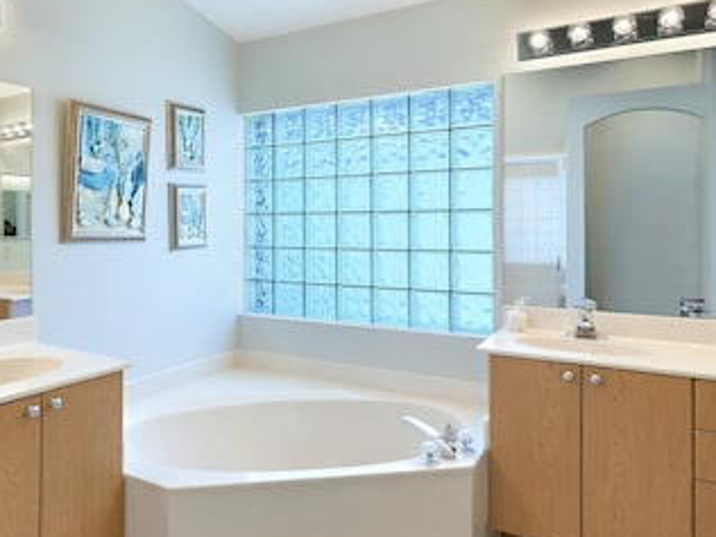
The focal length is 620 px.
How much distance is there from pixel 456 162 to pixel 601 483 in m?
1.64

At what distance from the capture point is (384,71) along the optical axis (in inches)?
134

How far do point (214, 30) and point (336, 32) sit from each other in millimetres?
724

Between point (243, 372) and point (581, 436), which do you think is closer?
point (581, 436)

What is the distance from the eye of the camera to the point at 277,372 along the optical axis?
377 centimetres

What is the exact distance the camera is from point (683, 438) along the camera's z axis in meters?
2.41

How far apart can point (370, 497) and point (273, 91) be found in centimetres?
236

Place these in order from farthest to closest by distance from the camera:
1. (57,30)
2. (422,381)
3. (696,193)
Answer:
(422,381)
(696,193)
(57,30)

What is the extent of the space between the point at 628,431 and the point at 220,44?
2.75 metres

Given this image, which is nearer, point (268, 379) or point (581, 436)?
point (581, 436)

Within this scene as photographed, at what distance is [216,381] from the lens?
350cm

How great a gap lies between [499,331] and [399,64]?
4.77 feet

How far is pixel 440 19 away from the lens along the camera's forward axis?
324 cm

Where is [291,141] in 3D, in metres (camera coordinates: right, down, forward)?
(-0.43, -0.81, 3.83)

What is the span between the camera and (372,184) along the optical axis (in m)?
3.69

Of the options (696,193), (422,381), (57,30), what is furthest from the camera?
(422,381)

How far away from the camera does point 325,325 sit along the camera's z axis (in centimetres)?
369

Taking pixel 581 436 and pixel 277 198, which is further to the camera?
pixel 277 198

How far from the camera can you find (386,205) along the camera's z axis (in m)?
3.67

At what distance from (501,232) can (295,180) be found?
1271mm

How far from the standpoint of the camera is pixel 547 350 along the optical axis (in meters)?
2.68

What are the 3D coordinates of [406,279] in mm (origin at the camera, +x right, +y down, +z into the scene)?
(237, 43, 3654)

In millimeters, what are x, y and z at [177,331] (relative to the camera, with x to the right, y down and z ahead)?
(-992, 345, 3322)
